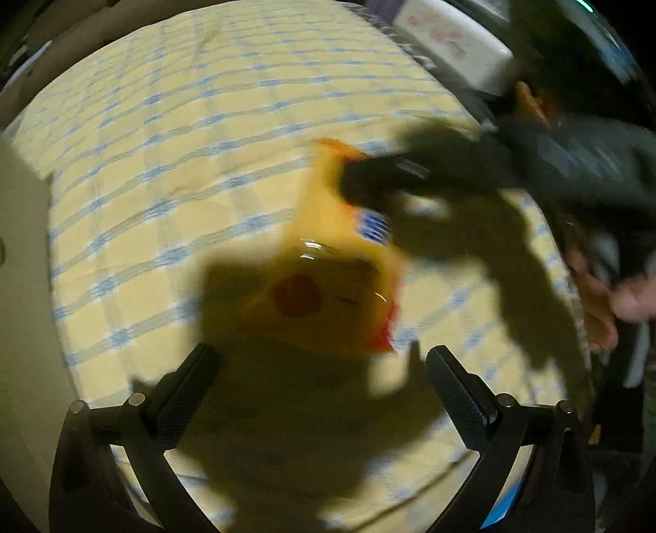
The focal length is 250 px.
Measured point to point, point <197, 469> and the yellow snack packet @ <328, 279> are 0.109 m apart.
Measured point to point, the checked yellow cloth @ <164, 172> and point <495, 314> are 0.207 m apart.
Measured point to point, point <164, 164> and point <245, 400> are 0.123 m apart.
